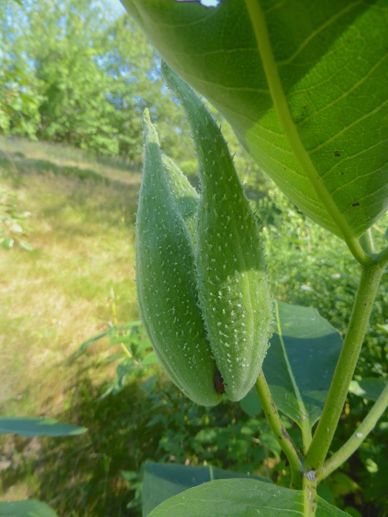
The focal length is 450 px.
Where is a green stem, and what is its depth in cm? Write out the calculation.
Location: (279, 430)
Endpoints: (258, 375), (301, 486)
Apparent size = sqrt((301 - 258)**2 + (486 - 375)**2) = 119 px
Actual size ~ 4.0 cm
Depth = focal length * actual size / apparent size = 450 * 4.0 / 119 = 15.1 cm
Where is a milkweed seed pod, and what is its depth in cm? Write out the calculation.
Location: (226, 255)
Endpoints: (164, 63), (247, 392)
Apparent size = sqrt((247 - 164)**2 + (392 - 63)**2) = 339 px
Actual size ~ 10.0 cm
Depth = focal length * actual size / apparent size = 450 * 10.0 / 339 = 13.3 cm
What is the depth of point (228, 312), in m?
0.135
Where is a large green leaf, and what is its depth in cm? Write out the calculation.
Location: (301, 362)
Endpoints: (301, 306), (301, 427)
Apparent size = 427 - 306 = 121 px
Actual size ~ 5.8 cm
Depth = focal length * actual size / apparent size = 450 * 5.8 / 121 = 21.6 cm
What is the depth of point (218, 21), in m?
0.093
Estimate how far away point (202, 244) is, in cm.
13.3
